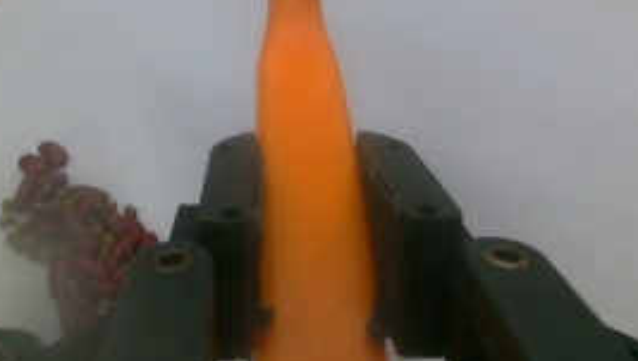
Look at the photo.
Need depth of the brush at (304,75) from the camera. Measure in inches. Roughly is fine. That's 4 in.
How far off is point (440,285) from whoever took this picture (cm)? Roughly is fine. Around 8 cm.
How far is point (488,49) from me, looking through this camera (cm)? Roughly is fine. 25 cm, roughly.
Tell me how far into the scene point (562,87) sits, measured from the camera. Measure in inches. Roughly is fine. Estimated at 9 in.
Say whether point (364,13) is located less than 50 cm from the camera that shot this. yes
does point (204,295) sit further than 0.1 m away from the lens no
